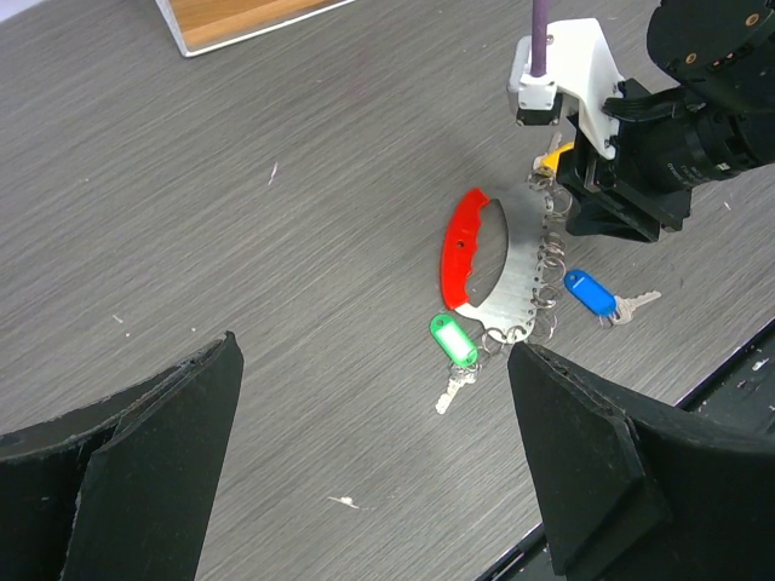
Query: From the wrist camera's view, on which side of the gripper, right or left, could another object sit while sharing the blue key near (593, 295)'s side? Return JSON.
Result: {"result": "right"}
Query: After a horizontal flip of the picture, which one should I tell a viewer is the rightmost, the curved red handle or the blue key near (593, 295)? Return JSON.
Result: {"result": "the curved red handle"}
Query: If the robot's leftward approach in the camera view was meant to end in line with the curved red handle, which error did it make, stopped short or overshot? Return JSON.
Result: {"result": "overshot"}
